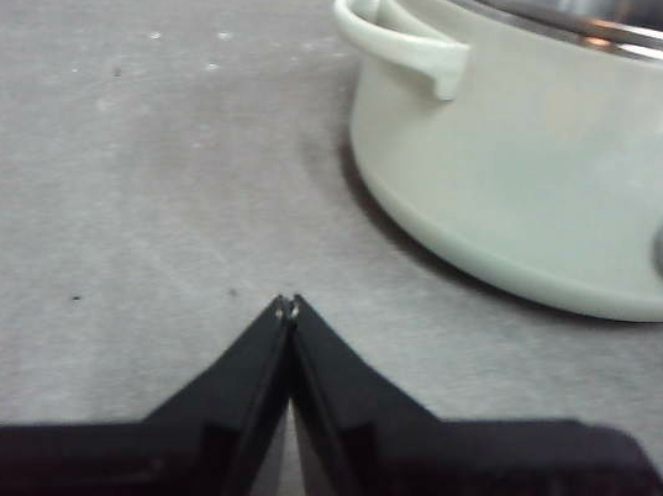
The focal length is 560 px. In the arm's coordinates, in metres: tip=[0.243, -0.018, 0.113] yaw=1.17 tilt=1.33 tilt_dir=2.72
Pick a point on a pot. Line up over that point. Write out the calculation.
Pot: at (526, 163)
Spot straight below the gripper: below the image
Error right in the image ≈ 0.095 m
Error up in the image ≈ 0.107 m
Image right, in the arm's axes = (cos(yaw), sin(yaw)) = (cos(1.17), sin(1.17)) = (0.390, 0.921)
Image up, in the arm's axes = (-sin(yaw), cos(yaw)) = (-0.921, 0.390)
Move = error right × image right + error up × image up = 0.095 × (0.390, 0.921) + 0.107 × (-0.921, 0.390) = (-0.061, 0.129) m
Goal = tip + move = (0.243, -0.018) + (-0.061, 0.129) = (0.182, 0.111) m
Length of the move = √((-0.061)² + 0.129²) = 0.143 m
Lined up already (within 0.02 m)? 0.143 ≥ 0.02, so no
